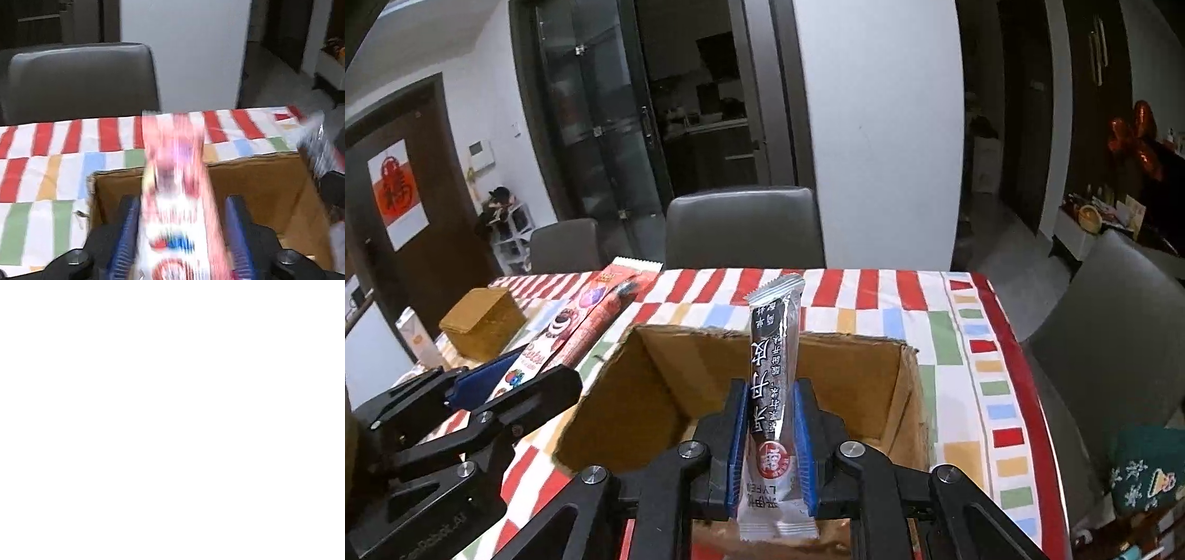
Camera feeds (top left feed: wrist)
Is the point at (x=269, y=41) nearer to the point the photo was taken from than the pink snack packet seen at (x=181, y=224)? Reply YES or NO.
NO
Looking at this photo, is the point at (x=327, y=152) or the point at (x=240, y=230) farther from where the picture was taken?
point at (x=327, y=152)
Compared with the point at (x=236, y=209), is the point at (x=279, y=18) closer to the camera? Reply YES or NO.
NO
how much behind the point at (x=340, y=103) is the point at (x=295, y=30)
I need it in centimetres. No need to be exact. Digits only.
44
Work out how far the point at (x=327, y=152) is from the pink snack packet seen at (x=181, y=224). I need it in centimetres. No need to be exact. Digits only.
11
